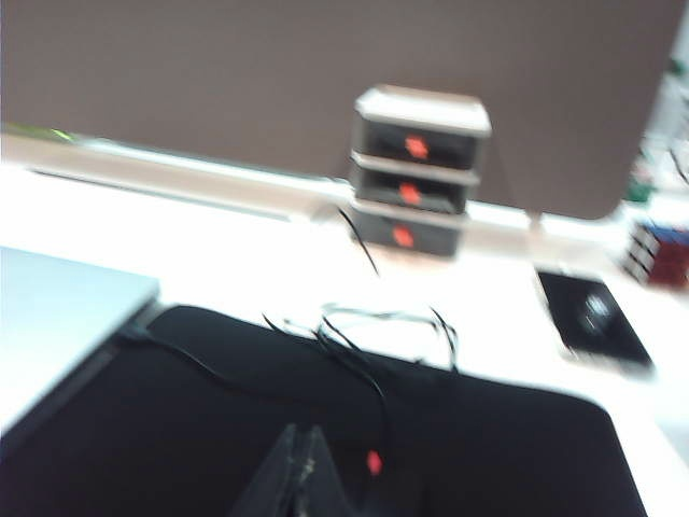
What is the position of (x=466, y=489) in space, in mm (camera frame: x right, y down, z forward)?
(68, 137, 291)

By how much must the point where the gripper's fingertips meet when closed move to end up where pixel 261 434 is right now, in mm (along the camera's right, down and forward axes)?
(-47, 75, 213)

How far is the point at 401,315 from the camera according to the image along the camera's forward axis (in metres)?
0.468

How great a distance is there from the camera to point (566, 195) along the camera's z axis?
26.21 inches

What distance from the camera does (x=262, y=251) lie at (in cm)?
55.4

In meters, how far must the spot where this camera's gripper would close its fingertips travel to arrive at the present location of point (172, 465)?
0.222

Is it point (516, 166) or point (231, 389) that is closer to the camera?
point (231, 389)

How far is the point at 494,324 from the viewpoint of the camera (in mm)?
472

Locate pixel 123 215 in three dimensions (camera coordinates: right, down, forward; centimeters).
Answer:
(-27.4, -4.9, 59.3)

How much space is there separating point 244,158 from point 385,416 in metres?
0.504

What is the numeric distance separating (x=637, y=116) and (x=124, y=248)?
62.2cm

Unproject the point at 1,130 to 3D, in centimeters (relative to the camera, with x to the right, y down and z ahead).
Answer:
(-58.1, -21.0, 81.5)

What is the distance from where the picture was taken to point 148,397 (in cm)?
32.4

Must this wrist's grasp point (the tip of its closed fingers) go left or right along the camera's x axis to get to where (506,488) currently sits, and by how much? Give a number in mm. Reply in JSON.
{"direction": "right", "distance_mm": 102}

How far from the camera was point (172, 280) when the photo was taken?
0.475m

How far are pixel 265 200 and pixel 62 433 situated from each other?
0.448m

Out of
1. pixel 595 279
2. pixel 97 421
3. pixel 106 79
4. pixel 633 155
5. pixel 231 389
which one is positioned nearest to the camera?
pixel 97 421

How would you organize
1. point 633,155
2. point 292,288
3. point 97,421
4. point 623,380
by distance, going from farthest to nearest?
point 633,155, point 292,288, point 623,380, point 97,421

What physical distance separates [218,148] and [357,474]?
56.4 cm

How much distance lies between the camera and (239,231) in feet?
1.950

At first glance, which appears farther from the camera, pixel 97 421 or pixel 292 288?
pixel 292 288

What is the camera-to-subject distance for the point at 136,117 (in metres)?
0.731

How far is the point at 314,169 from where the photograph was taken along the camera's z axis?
2.354 feet

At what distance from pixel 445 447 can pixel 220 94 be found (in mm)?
569

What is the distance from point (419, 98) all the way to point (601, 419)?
0.428 metres

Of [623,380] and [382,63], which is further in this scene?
[382,63]

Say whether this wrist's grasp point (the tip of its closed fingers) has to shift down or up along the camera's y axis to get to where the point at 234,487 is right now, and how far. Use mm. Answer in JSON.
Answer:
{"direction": "down", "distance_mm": 91}
